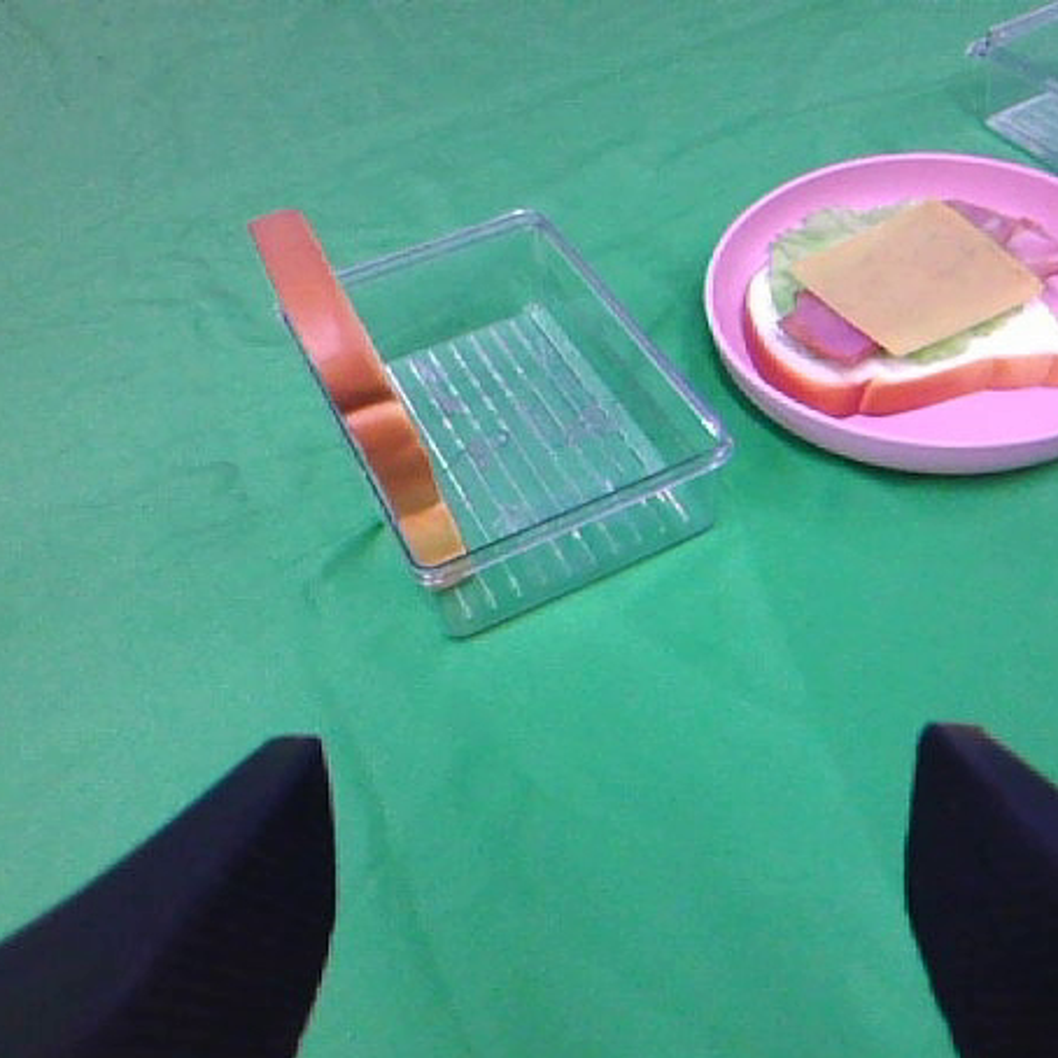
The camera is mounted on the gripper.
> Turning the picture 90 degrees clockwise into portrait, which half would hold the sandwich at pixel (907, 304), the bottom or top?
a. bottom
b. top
a
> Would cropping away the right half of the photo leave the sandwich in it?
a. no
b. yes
a
